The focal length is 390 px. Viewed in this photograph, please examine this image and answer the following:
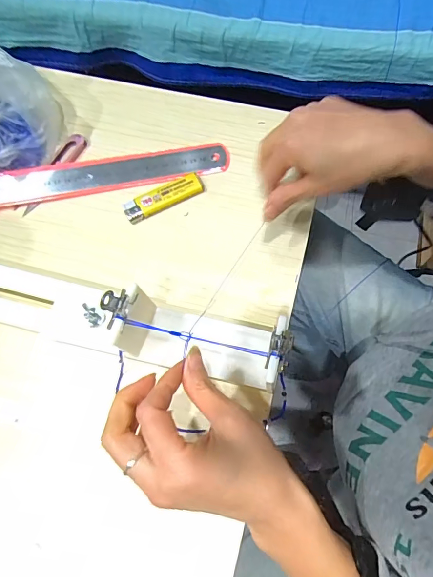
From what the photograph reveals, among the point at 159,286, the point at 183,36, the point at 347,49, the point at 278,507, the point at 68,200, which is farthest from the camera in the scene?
the point at 183,36

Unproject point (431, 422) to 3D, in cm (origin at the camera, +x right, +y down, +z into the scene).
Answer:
(18.3, 11.3, 31.3)

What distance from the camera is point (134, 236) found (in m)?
0.396

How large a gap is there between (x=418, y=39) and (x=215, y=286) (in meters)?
0.458

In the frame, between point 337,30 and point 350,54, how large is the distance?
0.036 meters

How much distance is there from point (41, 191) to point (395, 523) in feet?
1.402

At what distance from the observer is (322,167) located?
10.95 inches

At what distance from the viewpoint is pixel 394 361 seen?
1.303 ft

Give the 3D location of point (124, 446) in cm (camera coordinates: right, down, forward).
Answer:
(-5.1, 9.1, 24.0)

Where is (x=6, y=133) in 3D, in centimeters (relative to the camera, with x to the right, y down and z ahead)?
(-20.3, -15.5, 41.1)

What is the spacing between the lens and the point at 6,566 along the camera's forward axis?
0.318 metres

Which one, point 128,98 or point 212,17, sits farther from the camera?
point 212,17

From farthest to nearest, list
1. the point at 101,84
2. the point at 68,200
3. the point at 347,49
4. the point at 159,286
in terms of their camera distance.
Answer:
the point at 347,49, the point at 101,84, the point at 68,200, the point at 159,286

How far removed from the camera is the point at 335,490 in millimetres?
461

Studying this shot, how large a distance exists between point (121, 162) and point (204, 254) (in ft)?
0.461

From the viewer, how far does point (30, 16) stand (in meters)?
0.613

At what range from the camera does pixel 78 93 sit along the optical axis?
0.471 meters

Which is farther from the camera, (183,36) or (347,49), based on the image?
(183,36)

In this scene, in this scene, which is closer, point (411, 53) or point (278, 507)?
point (278, 507)

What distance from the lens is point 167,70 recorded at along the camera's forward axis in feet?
2.038

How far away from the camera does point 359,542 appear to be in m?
0.270

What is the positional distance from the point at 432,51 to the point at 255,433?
55.5cm

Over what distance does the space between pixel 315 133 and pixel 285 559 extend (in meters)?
0.286
